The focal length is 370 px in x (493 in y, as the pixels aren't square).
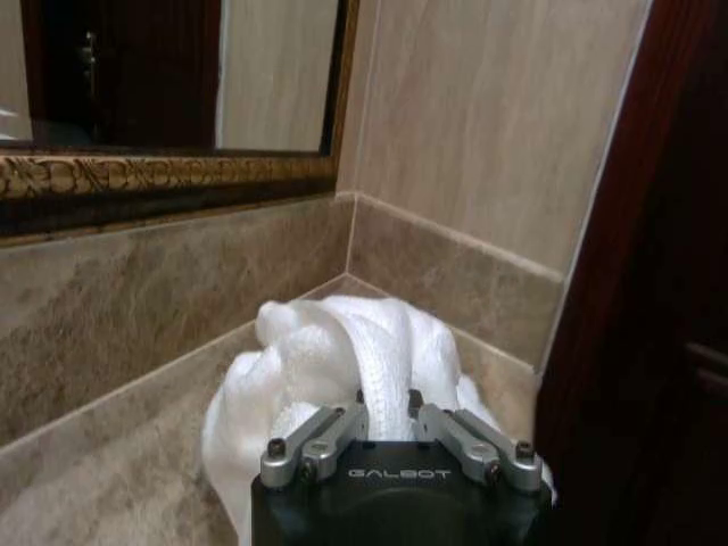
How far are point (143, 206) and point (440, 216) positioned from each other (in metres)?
0.44

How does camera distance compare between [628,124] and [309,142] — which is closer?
[628,124]

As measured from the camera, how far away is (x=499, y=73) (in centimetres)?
56.6

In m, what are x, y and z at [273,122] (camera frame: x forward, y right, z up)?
(0.740, -0.186, 0.232)

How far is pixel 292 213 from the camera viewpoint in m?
0.53

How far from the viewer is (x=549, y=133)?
0.55 m

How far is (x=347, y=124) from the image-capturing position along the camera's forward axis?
634 millimetres

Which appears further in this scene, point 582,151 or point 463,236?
point 463,236

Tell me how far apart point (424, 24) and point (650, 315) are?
0.51 metres

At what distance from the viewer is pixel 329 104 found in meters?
0.55

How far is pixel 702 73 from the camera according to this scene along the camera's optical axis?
0.53 meters

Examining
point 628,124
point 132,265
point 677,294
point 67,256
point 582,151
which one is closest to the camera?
point 67,256

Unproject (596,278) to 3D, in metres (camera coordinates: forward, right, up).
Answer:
(0.526, 0.328, -0.001)

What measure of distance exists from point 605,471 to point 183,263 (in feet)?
2.42

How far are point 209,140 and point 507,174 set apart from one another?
59.9 cm

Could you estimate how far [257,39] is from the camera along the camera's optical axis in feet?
2.39

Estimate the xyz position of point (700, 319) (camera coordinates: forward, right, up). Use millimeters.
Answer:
(576, 522, -49)

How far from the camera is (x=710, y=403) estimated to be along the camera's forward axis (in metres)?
0.58

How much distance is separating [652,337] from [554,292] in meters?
0.20

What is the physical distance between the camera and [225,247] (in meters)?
0.44

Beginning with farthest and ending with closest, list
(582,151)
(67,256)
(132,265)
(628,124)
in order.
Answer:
(582,151) → (628,124) → (132,265) → (67,256)

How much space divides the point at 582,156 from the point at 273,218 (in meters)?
0.45
